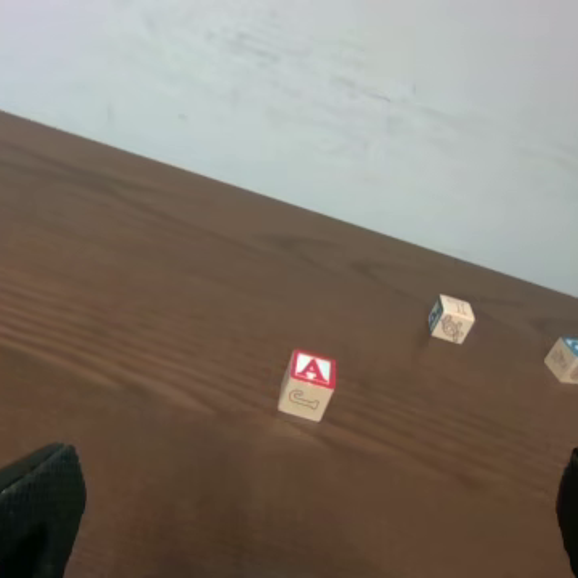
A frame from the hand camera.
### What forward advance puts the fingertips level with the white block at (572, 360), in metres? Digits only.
0.318

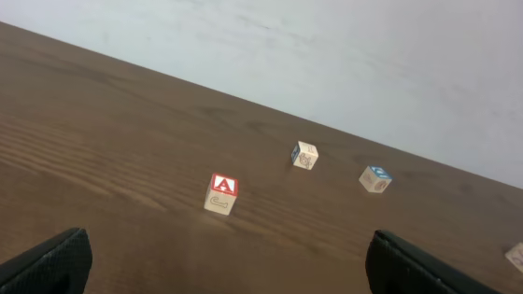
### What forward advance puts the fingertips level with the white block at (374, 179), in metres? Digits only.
0.320

